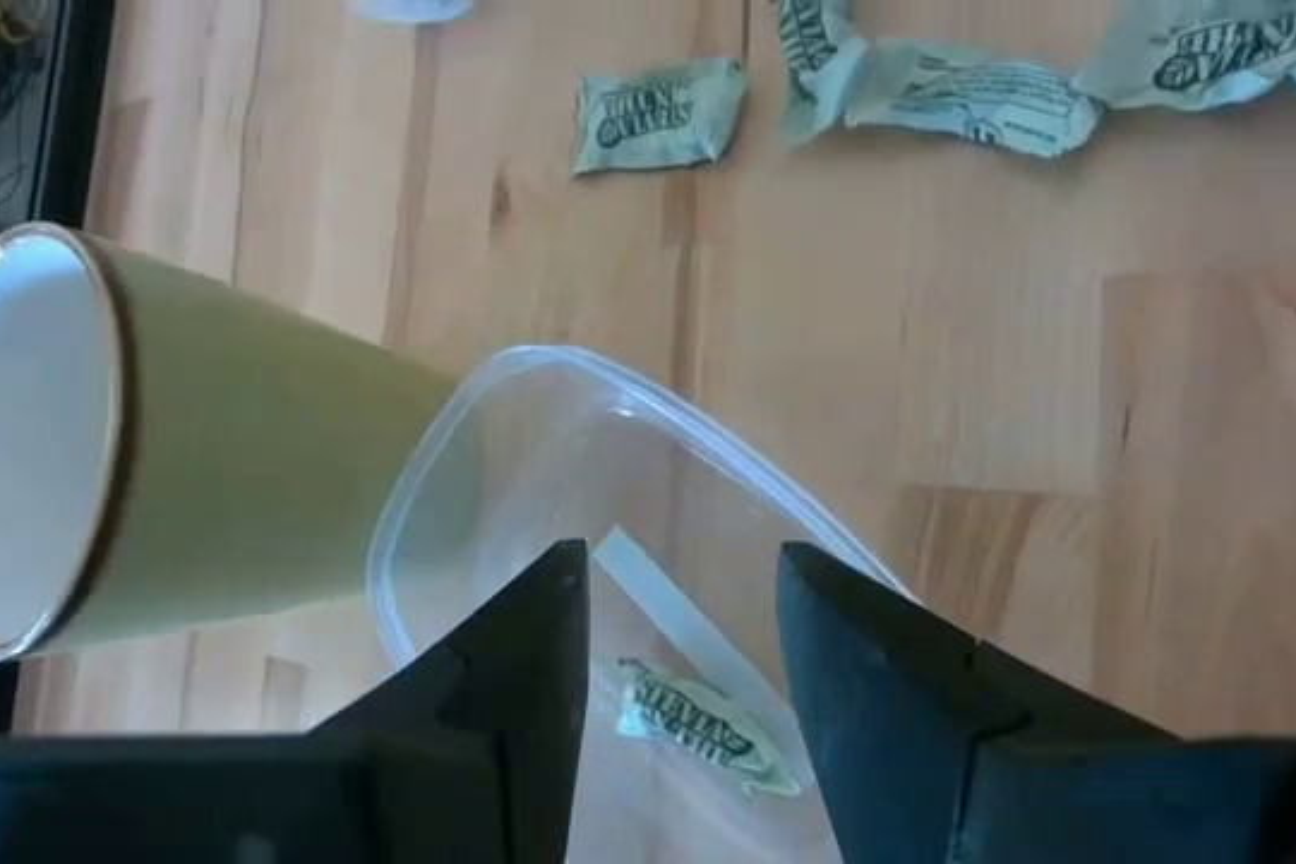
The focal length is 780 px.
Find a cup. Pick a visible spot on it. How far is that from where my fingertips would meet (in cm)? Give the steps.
Where the fingertips would meet: pixel (686, 578), depth ≈ 11.0 cm
Cup: pixel (162, 435), depth ≈ 15.1 cm
Forward = object depth - fingertip depth = 15.1 - 11.0 = 4.1 cm
Right of the fingertips ≈ -9.9 cm
Down from the fingertips ≈ -2.0 cm
Straight-line distance = √(forward² + right² + down²) = √(4.1² + (-9.9)² + (-2.0)²) = 10.9 cm
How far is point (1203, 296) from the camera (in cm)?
15.8
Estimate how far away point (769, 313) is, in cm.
20.5
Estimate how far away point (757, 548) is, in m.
0.199
